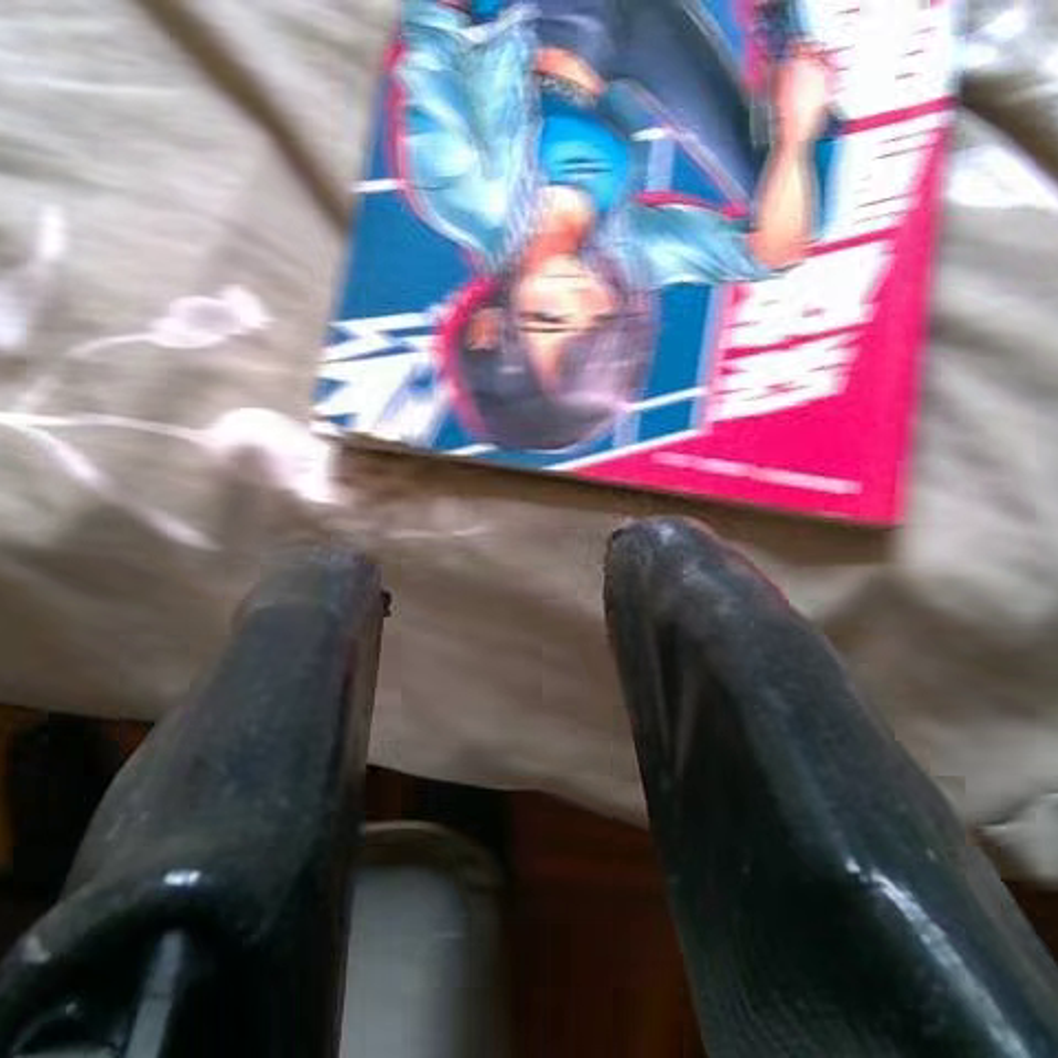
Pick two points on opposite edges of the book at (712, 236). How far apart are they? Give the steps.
Actual span ~ 14.5 cm
Endpoints: (355, 191), (928, 264)
Span in the image = sqrt((928 - 355)**2 + (264 - 191)**2) = 578 px
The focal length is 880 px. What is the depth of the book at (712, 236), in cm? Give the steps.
Distance from the camera = focal length * actual span / span in the image = 880 * 14.5 / 578 = 22.1 cm
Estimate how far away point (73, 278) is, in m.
0.24
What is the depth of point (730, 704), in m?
0.07
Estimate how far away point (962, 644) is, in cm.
21.3
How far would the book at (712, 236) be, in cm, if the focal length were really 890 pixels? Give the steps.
Distance from the camera = focal length * actual span / span in the image = 890 * 14.5 / 578 = 22.3 cm
